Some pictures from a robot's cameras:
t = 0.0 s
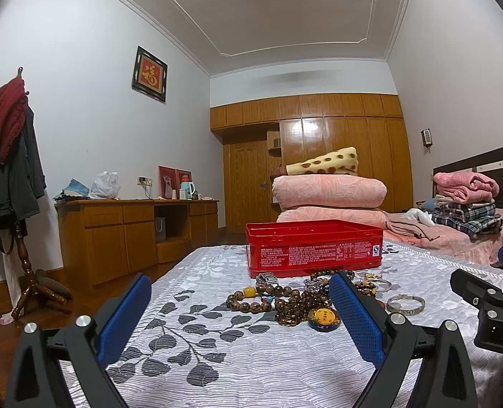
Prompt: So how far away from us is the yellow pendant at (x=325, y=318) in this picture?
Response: 0.181 m

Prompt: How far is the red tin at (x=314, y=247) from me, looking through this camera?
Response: 0.334 m

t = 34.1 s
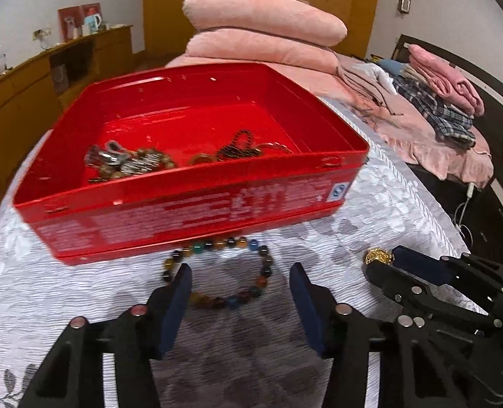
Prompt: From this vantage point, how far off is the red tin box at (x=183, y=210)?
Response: 0.118 m

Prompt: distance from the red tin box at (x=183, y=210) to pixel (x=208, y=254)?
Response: 0.042 m

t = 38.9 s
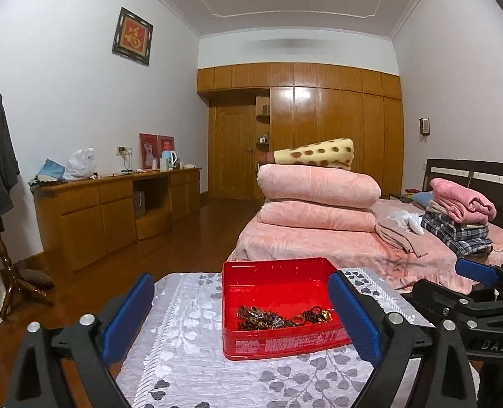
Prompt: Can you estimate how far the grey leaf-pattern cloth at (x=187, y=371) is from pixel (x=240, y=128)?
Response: 4.029 m

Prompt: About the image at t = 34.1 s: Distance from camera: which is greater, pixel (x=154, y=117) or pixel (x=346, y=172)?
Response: pixel (x=154, y=117)

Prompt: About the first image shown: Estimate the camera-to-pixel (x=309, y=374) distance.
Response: 0.112 m

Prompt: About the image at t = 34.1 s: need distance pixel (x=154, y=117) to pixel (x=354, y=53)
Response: 3.505 m

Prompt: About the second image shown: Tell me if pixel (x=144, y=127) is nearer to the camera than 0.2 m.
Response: no

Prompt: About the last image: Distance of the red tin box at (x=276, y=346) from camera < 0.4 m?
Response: yes

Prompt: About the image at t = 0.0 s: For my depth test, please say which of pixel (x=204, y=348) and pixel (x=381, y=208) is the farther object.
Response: pixel (x=381, y=208)

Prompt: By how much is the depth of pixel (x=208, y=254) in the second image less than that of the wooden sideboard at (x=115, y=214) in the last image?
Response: 1.369 m

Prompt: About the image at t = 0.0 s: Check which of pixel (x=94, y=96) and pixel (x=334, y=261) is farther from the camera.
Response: pixel (x=94, y=96)

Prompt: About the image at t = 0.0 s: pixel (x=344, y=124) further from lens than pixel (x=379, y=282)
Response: yes

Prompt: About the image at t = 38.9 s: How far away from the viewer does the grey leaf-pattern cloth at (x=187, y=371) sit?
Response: 0.241 m

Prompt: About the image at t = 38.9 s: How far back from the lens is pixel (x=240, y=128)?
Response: 3.912 m

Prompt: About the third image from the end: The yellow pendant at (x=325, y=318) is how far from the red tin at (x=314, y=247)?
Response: 0.161 m

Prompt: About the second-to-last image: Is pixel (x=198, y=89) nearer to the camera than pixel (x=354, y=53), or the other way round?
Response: pixel (x=198, y=89)

